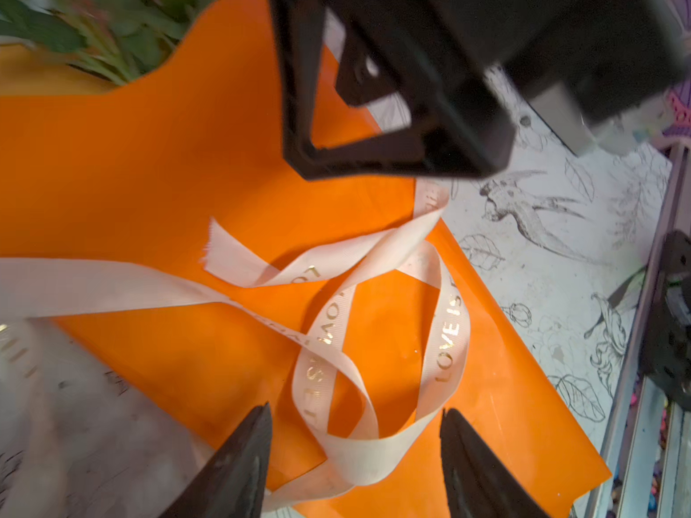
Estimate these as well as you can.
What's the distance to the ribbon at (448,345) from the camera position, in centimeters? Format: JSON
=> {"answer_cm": 17.9}
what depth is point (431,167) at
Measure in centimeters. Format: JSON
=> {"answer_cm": 7.5}
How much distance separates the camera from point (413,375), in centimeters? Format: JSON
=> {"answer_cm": 17.7}
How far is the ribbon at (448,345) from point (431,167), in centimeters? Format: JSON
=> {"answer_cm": 13.2}
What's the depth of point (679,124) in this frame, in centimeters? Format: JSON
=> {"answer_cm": 43.8}
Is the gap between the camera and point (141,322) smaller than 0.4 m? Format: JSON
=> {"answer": true}
